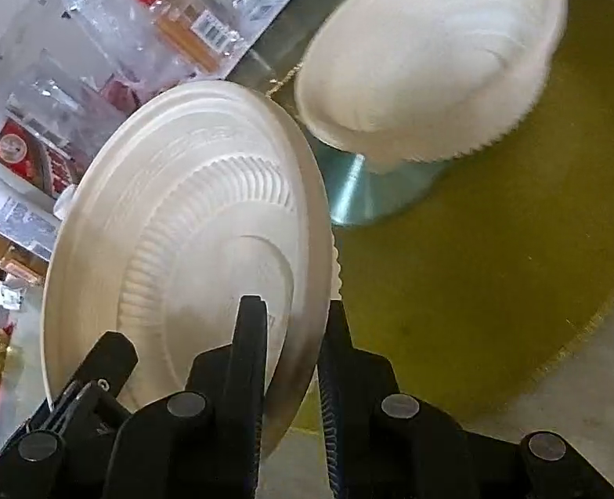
[INFO] the cream bowl at (435, 56) camera depth: 25.5 cm.
[INFO] point (268, 204) camera depth: 17.2 cm.
[INFO] the round gold mat at (568, 236) camera depth: 17.6 cm.
[INFO] point (516, 193) camera depth: 19.9 cm.
[INFO] point (463, 322) camera depth: 19.0 cm.
[INFO] point (522, 192) camera depth: 19.7 cm.
[INFO] range to point (485, 135): 19.4 cm.
[INFO] camera depth of point (529, 207): 19.3 cm.
